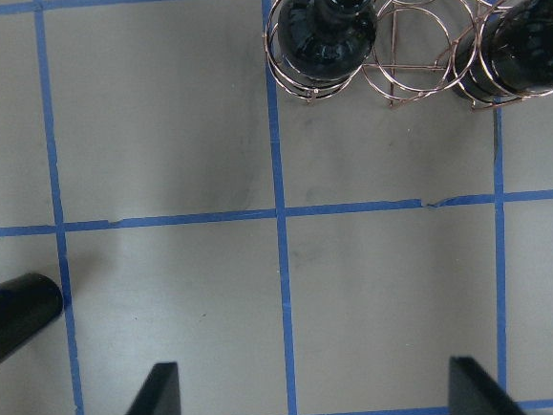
Pixel (300,75) sits 354 mm from the camera.
The estimated depth of pixel (126,32) from the camera is 468 mm.
The segment joining pixel (138,215) and pixel (531,350) has a length of 464 mm.
Pixel (19,22) appears at a camera distance of 470 mm.
The estimated depth of pixel (149,106) from the camera is 476 mm.
From the viewpoint of this photo, pixel (138,215) is 488 mm away.
As the crow flies, pixel (230,251) to pixel (126,32) is 258 mm.
